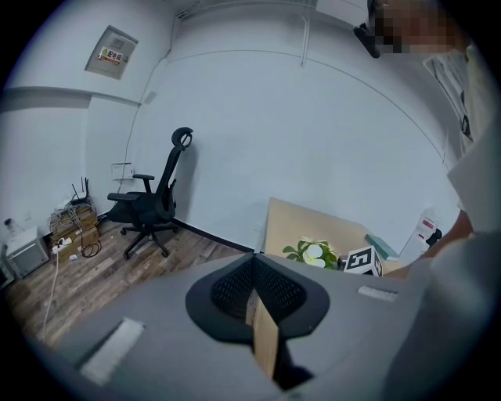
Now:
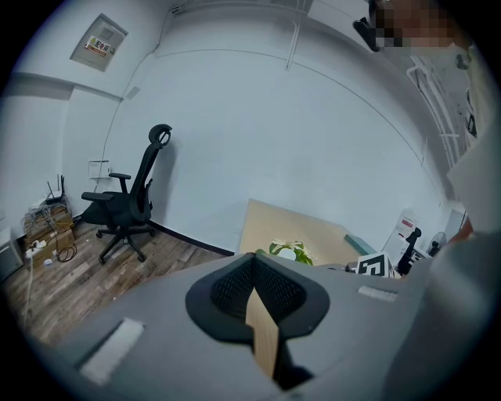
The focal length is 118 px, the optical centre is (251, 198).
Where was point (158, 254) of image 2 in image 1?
[181, 249]
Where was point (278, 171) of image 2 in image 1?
[298, 170]
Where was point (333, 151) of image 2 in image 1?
[354, 148]
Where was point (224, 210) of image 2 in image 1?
[245, 208]
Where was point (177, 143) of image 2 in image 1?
[198, 145]
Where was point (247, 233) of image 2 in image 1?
[271, 231]
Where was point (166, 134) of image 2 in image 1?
[187, 136]
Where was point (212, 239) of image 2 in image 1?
[233, 236]
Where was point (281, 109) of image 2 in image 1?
[299, 107]
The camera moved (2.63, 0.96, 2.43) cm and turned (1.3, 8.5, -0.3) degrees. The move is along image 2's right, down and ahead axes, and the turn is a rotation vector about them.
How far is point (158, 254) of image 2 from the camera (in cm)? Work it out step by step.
Same point in image 1: (181, 249)
Lens distortion: too large to triangulate
Depth by eye ≈ 88.9 cm
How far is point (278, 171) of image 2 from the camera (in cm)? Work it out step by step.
Same point in image 1: (298, 170)
Lens distortion: small
Corrected for the turn = (298, 170) rotated by (-1.3, -8.5, 0.3) degrees = (279, 174)
Shift in y = 174 - 171 = 3 px, too small to triangulate
Depth by eye ≈ 94.6 cm
